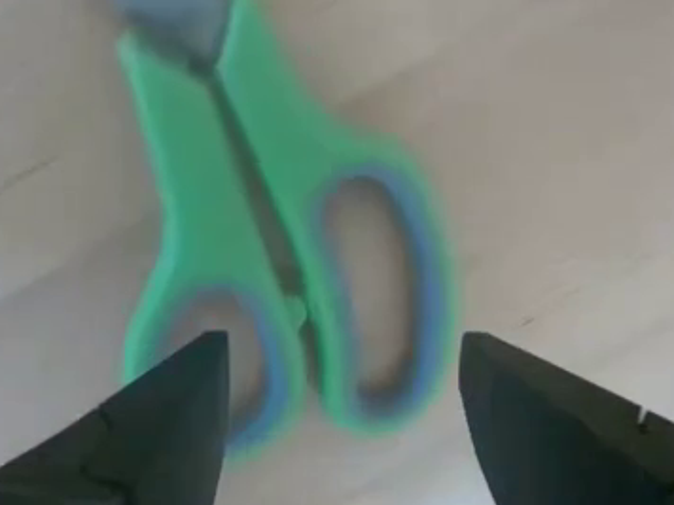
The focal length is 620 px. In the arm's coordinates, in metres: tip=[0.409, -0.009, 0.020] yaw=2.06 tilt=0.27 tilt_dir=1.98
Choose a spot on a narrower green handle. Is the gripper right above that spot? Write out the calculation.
Narrower green handle: at (211, 254)
Spot straight below the gripper: (298, 318)
Offset right in the picture ~ -0.017 m
Offset up in the picture ~ 0.016 m
Picture right, in the arm's axes = (cos(yaw), sin(yaw)) = (cos(2.06), sin(2.06)) = (-0.470, 0.883)
Picture up, in the arm's axes = (-sin(yaw), cos(yaw)) = (-0.883, -0.470)
Move = offset right * picture right + offset up * picture up = -0.017 * (-0.470, 0.883) + 0.016 * (-0.883, -0.470) = (-0.006, -0.023) m
New position = tip + move = (0.409, -0.009) + (-0.006, -0.023) = (0.403, -0.032) m
Length of the move = sqrt((-0.006)**2 + (-0.023)**2) = 0.024 m
Lined up (within 0.02 m)? 0.024 >= 0.02, so no
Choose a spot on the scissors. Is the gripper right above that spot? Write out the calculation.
Scissors: at (207, 69)
Spot straight below the gripper: (298, 318)
Offset right in the picture ~ -0.017 m
Offset up in the picture ~ 0.050 m
Picture right, in the arm's axes = (cos(yaw), sin(yaw)) = (cos(2.06), sin(2.06)) = (-0.470, 0.883)
Picture up, in the arm's axes = (-sin(yaw), cos(yaw)) = (-0.883, -0.470)
Move = offset right * picture right + offset up * picture up = -0.017 * (-0.470, 0.883) + 0.050 * (-0.883, -0.470) = (-0.036, -0.039) m
New position = tip + move = (0.409, -0.009) + (-0.036, -0.039) = (0.373, -0.048) m
Length of the move = sqrt((-0.036)**2 + (-0.039)**2) = 0.053 m
Lined up (within 0.02 m)? 0.053 >= 0.02, so no
